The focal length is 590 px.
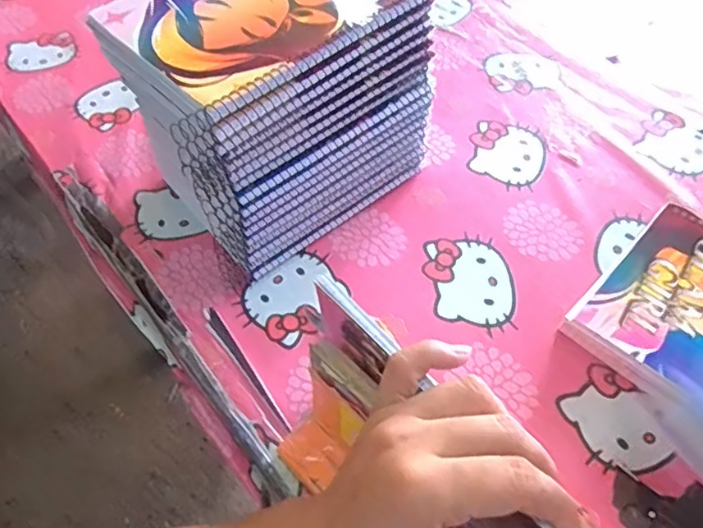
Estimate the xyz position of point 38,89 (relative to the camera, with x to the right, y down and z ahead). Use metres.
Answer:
(-0.350, -0.194, 0.636)

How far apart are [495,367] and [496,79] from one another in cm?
34.2

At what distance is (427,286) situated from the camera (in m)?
0.490

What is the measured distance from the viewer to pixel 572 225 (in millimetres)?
528

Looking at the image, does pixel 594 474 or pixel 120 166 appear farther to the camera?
pixel 120 166

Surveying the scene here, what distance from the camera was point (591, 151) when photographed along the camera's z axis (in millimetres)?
582

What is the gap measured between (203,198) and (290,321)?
0.131 meters

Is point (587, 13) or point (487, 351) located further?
point (587, 13)

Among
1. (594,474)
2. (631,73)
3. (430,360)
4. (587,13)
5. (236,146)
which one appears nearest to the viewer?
(430,360)

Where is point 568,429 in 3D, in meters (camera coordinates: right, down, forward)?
(0.149, 0.113, 0.422)

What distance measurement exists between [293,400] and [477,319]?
15.6 cm

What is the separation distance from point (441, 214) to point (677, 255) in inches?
7.29

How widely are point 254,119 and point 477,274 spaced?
0.234 metres

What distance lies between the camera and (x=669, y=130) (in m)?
0.597

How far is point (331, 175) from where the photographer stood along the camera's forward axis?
466 millimetres

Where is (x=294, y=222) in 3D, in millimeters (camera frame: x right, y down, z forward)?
(-47, -34, 471)

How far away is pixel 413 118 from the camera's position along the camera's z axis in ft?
1.620

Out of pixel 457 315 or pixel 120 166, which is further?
pixel 120 166

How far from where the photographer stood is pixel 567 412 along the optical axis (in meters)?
0.429

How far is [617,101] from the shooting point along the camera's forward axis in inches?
24.62

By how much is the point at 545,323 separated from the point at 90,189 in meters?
0.417

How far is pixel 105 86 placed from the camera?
62.8 cm

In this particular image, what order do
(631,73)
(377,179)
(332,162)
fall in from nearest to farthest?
(332,162)
(377,179)
(631,73)
